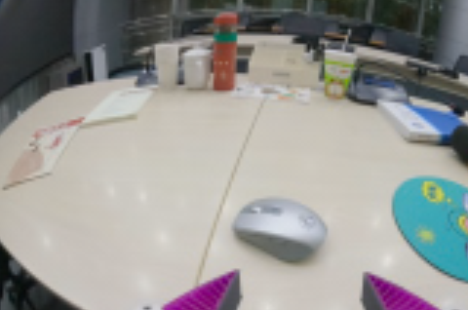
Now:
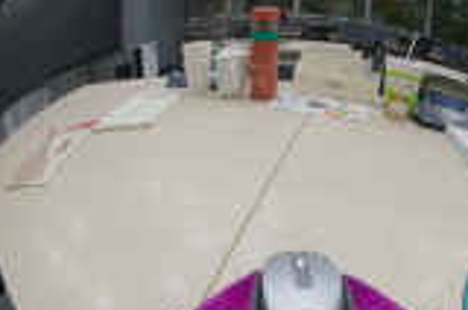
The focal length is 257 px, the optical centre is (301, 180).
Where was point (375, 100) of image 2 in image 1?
[317, 85]
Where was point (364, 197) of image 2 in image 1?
[313, 151]
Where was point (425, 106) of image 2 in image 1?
[359, 86]
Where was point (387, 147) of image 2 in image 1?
[328, 119]
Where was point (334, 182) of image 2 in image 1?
[291, 144]
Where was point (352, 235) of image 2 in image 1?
[308, 173]
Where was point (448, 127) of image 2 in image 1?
[380, 101]
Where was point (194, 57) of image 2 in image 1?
[164, 57]
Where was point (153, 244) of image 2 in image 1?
[170, 192]
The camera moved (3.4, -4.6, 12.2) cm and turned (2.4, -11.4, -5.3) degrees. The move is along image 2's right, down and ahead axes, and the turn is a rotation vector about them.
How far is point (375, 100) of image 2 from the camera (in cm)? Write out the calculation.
In image 1: (317, 85)
Lens distortion: too large to triangulate
Depth ≈ 61.5 cm
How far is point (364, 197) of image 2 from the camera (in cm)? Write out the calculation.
In image 1: (313, 151)
Lens distortion: small
Without the rotation = (313, 151) rotated by (-2.4, 11.4, 5.3) degrees = (367, 165)
Shift in y = 165 − 197 = -32 px
Pixels from centre = 165 − 180 = -15 px
Depth = (focal length × move down − pixels from centre × move ahead) / shift = (257 × (-4.6) − (-15) × 12.2) / (-32) = (-1182.2 − (-183)) / (-32) = -999.2 / (-32) = 31.2 cm
